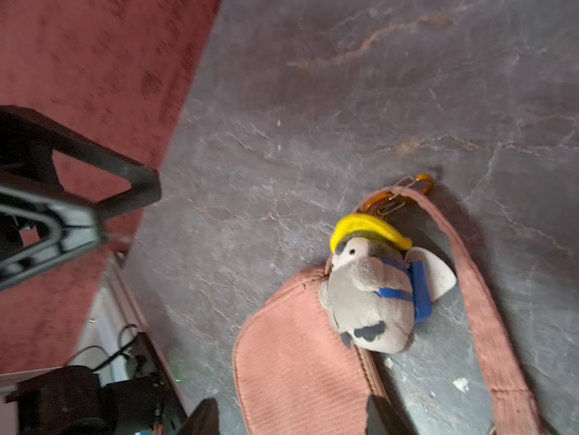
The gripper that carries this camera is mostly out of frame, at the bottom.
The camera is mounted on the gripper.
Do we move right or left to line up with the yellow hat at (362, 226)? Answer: right
